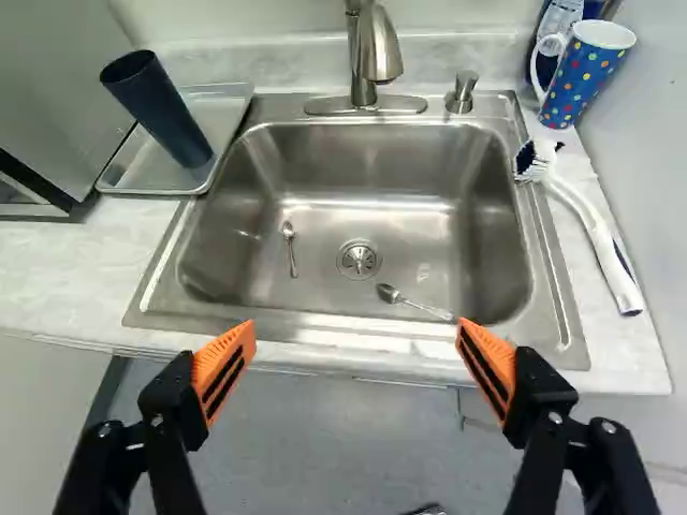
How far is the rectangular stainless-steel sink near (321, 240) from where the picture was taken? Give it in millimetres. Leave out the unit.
660
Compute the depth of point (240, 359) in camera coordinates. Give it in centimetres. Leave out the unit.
16.4
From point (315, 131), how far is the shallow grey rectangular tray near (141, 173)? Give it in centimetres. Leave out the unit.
36.2
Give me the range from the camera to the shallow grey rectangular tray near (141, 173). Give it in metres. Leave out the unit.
0.509
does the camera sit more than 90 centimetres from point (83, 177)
Nope.
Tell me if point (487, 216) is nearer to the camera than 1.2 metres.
Yep.
